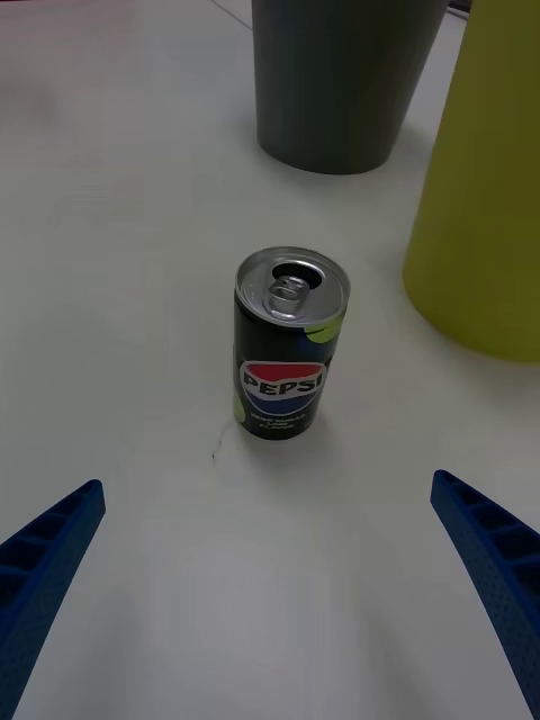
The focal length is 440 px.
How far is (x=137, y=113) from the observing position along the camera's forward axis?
1.698ft

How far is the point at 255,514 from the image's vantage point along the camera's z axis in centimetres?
23.1

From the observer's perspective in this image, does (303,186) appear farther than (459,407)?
Yes

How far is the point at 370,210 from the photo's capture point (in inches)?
16.67

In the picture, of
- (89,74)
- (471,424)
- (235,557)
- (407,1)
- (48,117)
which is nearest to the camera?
(235,557)

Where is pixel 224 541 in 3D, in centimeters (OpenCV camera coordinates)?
(-2.0, 8.9, 22.1)

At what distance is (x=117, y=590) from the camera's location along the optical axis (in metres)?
0.203

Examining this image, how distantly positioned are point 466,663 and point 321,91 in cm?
43.4

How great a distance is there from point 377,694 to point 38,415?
224 mm

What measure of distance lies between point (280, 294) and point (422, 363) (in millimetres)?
156

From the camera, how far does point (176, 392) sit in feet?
0.903

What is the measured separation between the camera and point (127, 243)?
36.2cm

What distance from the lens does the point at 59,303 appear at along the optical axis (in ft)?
1.030

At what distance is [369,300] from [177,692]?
273mm

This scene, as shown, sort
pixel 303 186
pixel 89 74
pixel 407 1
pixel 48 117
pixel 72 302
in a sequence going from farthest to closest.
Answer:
pixel 89 74 > pixel 48 117 > pixel 303 186 > pixel 407 1 > pixel 72 302

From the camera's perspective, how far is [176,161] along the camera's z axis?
454 millimetres

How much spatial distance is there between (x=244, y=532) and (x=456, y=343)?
205 millimetres

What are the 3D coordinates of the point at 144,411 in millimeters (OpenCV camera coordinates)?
(-72, 28, 264)

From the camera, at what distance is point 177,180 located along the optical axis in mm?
431

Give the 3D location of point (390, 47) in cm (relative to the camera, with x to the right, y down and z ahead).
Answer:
(10.6, -26.7, 36.8)

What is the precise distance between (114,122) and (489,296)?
44.6 cm

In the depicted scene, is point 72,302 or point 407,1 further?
point 407,1

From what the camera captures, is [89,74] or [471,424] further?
[89,74]
